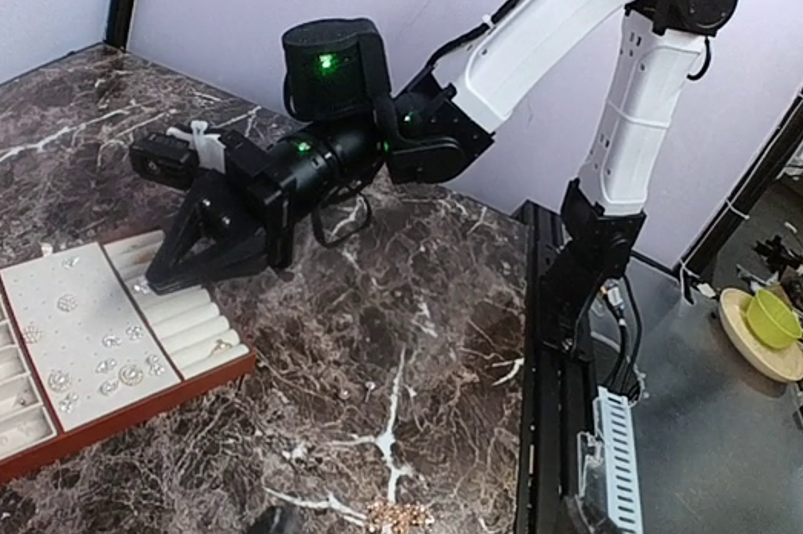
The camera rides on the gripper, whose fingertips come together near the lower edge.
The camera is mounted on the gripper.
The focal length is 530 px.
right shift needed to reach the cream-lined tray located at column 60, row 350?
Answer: no
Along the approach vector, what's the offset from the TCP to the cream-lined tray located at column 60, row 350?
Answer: about 173 millimetres
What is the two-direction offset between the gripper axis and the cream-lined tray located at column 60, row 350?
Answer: left 240 millimetres; down 92 millimetres
